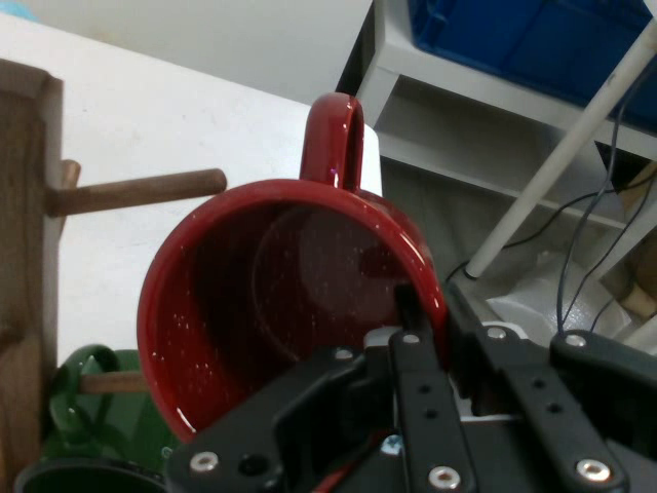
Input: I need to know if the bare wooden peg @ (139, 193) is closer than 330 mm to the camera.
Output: Yep.
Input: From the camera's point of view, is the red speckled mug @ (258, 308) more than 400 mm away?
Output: Nope.
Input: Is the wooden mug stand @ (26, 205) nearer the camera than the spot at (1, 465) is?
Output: Yep.
